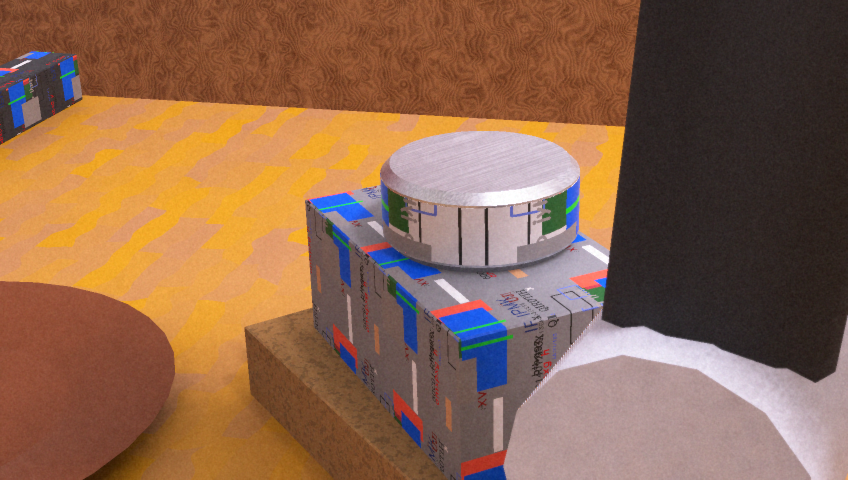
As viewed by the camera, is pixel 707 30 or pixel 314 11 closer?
pixel 707 30

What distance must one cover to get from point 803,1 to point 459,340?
23.0cm

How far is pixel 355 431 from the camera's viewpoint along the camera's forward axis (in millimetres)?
547

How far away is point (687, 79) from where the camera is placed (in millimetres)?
288

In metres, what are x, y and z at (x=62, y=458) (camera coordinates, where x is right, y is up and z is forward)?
(-0.164, -0.099, 0.583)

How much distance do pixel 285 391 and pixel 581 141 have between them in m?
0.455

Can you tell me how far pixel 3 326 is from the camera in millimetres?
714

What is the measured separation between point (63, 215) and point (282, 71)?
0.623 meters

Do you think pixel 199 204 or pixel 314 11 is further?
pixel 314 11

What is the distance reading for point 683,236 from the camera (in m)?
0.301

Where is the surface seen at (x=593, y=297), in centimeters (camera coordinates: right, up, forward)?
(6.6, -2.2, 50.1)

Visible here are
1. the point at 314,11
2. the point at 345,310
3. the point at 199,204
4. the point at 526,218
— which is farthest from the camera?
the point at 314,11

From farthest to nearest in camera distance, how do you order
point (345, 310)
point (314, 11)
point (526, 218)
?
point (314, 11), point (345, 310), point (526, 218)

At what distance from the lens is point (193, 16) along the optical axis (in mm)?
1480

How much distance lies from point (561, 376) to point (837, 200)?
7.7 centimetres

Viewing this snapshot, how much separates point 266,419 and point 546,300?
19.3 centimetres

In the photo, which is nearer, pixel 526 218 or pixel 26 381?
pixel 526 218

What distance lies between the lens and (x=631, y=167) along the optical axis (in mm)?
313

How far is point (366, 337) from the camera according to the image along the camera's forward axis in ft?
1.853

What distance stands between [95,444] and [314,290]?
124 mm

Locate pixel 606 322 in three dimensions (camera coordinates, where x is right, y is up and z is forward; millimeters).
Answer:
(47, -21, 335)

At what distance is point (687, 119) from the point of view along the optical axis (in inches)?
11.46

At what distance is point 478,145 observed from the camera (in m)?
0.563
